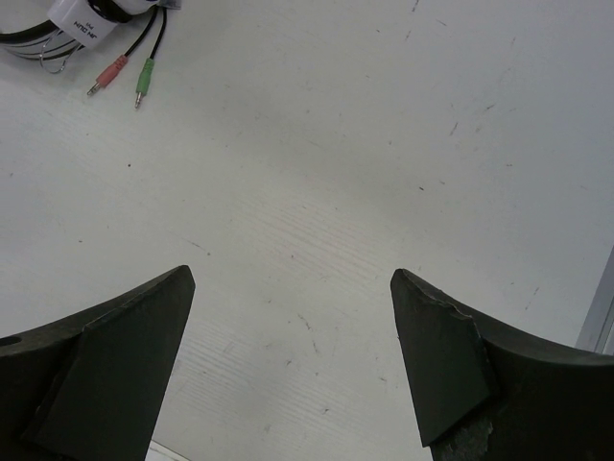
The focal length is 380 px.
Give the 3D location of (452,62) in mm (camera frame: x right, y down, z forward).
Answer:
(142, -169, 364)

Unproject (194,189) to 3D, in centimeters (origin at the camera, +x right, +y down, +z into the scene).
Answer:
(-10.0, -4.1, 33.1)

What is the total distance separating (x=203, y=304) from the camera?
1.050 ft

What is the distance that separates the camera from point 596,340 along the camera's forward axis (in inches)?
13.49

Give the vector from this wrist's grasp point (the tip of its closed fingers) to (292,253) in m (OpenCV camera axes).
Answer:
(-0.007, -0.002, 0.181)

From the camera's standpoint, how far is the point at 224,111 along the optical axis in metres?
0.34

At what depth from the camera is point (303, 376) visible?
318mm

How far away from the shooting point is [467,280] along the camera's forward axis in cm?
33.8

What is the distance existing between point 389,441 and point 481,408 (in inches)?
11.03

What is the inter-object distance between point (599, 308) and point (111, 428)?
409 millimetres

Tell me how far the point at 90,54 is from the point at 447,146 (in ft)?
1.12

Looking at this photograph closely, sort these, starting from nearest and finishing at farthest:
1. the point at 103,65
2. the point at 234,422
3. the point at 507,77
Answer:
the point at 234,422 < the point at 103,65 < the point at 507,77

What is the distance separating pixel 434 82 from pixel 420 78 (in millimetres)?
14

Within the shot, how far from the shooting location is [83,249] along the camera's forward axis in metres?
0.32

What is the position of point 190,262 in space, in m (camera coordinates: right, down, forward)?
(-0.101, 0.023, 0.324)

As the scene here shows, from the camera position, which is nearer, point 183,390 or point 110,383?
point 110,383

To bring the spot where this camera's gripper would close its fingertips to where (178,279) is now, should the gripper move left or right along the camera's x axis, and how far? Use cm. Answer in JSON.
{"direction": "left", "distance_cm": 4.0}

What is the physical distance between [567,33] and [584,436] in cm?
46.0

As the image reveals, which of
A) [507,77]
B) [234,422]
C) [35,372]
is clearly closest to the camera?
[35,372]

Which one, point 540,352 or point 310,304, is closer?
point 540,352

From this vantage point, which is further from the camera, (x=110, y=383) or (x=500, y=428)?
(x=110, y=383)

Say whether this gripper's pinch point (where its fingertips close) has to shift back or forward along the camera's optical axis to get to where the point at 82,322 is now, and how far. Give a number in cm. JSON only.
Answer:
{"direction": "back", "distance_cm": 6.1}

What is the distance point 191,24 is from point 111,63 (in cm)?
8.2

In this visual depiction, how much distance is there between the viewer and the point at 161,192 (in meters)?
0.33

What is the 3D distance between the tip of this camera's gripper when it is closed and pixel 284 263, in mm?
180

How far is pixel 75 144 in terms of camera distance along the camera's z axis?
32.9 centimetres

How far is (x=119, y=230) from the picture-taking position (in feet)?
1.06
